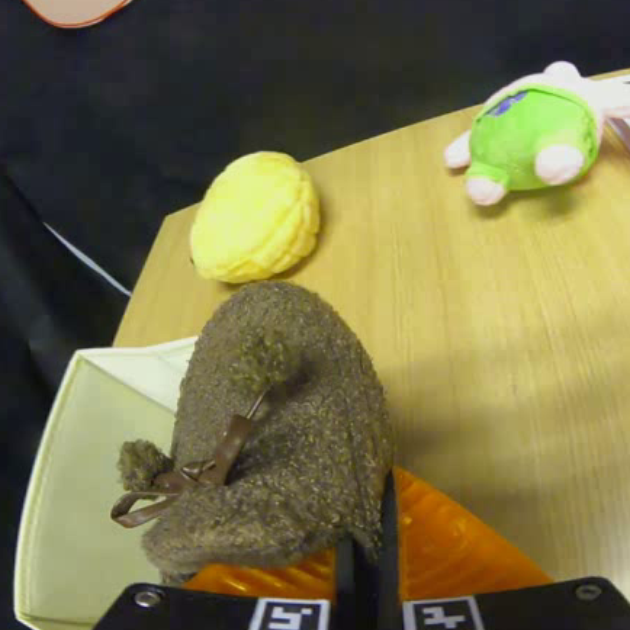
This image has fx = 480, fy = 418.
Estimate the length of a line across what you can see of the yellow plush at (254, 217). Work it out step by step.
Actual span ~ 14.8 cm
Edges: (189, 232), (319, 203)
Span in pixels = sqrt((319 - 189)**2 + (232 - 203)**2) = 133 px
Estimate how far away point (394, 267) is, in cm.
48.2
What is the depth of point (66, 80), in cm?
63.9
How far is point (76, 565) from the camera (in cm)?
21.9
